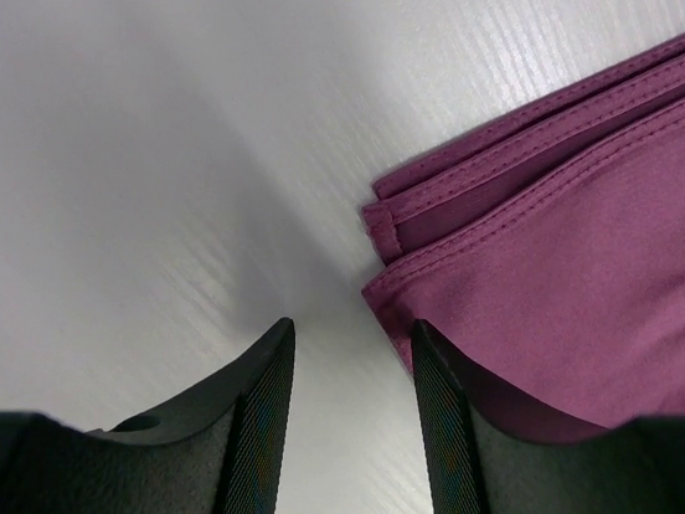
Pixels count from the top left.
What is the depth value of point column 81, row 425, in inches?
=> About 6.4 inches
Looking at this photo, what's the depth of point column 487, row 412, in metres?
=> About 0.078 metres
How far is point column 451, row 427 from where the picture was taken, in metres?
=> About 0.086 metres
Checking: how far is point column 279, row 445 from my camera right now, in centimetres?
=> About 11.5 centimetres
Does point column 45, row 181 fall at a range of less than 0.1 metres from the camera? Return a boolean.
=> False
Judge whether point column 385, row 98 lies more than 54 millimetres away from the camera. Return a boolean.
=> True
